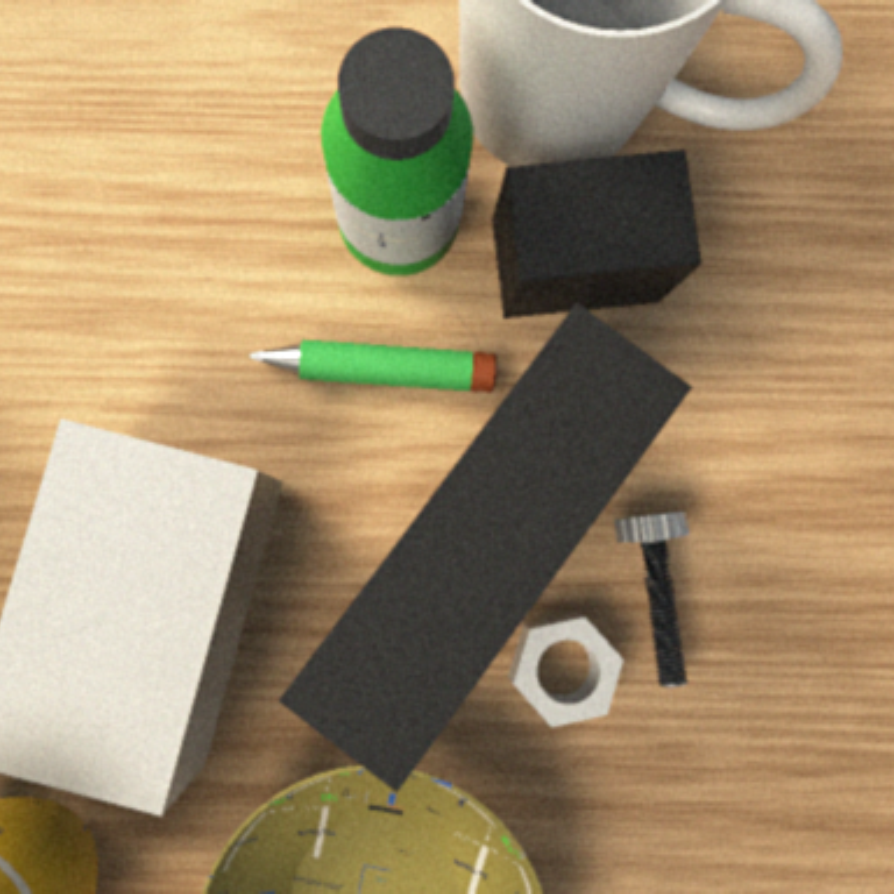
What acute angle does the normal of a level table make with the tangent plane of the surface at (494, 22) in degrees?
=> 2
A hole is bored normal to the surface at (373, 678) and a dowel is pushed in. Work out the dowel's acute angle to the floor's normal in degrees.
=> 0
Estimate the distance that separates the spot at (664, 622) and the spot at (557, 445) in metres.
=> 0.111
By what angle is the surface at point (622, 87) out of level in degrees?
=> 87
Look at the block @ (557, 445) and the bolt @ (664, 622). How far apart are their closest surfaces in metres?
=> 0.019
